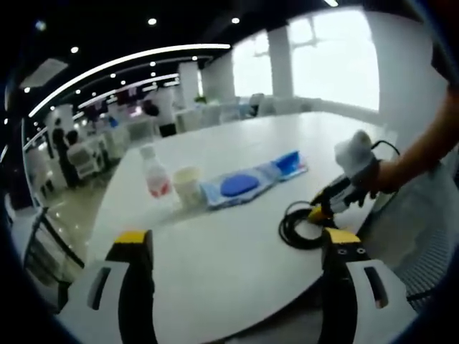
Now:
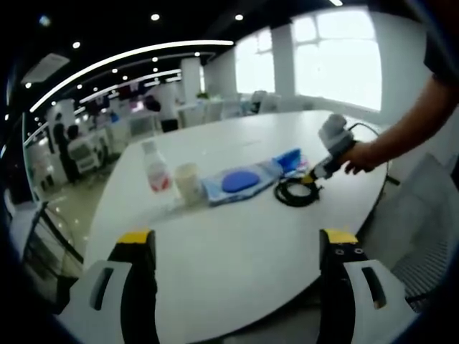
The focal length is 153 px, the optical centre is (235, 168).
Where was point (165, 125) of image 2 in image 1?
[163, 129]
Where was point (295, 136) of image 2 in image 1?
[293, 138]
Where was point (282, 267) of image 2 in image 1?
[283, 270]
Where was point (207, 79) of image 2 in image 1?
[205, 83]
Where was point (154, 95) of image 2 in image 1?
[152, 100]
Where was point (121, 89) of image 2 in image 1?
[119, 94]
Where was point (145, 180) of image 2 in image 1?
[144, 185]
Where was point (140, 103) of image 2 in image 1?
[138, 108]
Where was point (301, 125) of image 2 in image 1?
[299, 127]
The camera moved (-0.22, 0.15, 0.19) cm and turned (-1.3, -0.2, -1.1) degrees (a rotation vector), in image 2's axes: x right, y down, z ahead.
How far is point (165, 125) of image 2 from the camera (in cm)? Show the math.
Match in image 1: (163, 129)
Lens distortion: too large to triangulate
Estimated depth ≈ 257.2 cm
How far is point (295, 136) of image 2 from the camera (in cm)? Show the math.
Match in image 1: (293, 138)
Lens distortion: small
Corrected for the turn = (293, 138) rotated by (1.3, 0.2, 1.1) degrees = (294, 135)
Shift in x = 294 - 295 = -1 px, too small to triangulate
Estimated depth ≈ 77.6 cm
